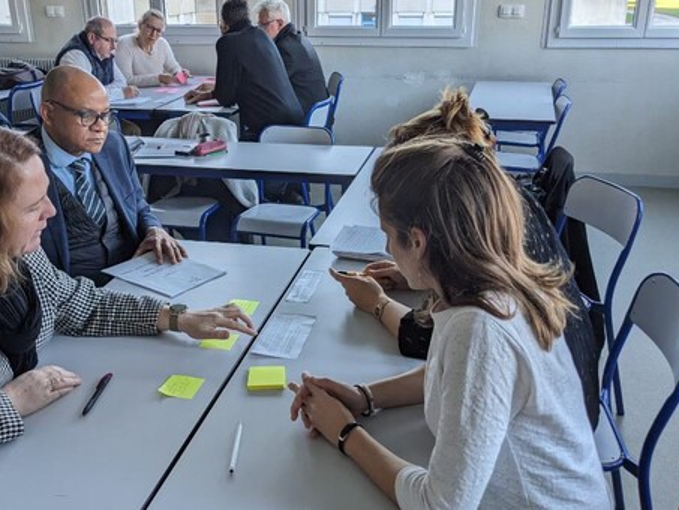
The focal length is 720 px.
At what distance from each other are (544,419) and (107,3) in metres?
6.18

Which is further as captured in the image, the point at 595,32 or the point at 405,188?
the point at 595,32

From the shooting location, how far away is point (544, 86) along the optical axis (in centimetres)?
526

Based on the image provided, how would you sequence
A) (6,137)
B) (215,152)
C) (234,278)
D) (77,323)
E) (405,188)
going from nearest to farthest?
(405,188)
(6,137)
(77,323)
(234,278)
(215,152)

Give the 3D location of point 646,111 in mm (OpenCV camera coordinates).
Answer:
(2264, -1056, 5380)

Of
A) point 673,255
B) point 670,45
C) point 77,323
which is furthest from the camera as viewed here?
point 670,45

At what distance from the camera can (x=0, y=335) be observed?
135 centimetres

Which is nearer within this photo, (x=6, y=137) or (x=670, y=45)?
(x=6, y=137)

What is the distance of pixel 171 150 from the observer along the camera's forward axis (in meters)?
3.39

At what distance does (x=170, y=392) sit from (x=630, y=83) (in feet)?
16.0

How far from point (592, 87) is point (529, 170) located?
5.29 feet

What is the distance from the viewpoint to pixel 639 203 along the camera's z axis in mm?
2187

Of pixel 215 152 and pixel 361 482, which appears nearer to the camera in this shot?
pixel 361 482

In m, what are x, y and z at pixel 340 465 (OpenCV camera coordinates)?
(0.00, 0.36, 1.21)

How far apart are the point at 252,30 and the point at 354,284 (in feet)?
9.71

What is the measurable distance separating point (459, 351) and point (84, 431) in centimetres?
72

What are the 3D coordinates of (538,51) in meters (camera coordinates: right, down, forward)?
(1.49, -1.52, 5.44)

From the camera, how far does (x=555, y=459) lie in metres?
1.10

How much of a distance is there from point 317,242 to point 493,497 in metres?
1.26

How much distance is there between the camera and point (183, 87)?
18.0 feet

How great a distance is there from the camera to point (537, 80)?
18.0 feet

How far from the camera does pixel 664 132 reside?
5.39 m

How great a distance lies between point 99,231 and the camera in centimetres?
229
